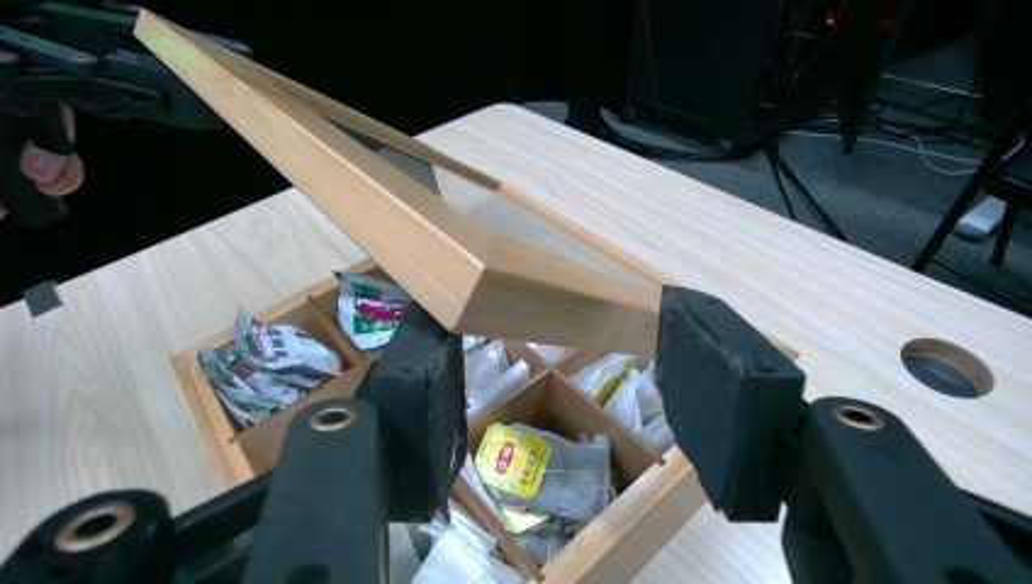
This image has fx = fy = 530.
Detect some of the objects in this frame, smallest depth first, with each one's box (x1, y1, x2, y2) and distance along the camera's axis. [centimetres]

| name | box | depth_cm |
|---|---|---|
| wooden compartment box | [173, 277, 703, 584] | 21.4 |
| yellow tea bag packet | [475, 423, 550, 499] | 24.3 |
| black chair | [913, 107, 1032, 311] | 90.7 |

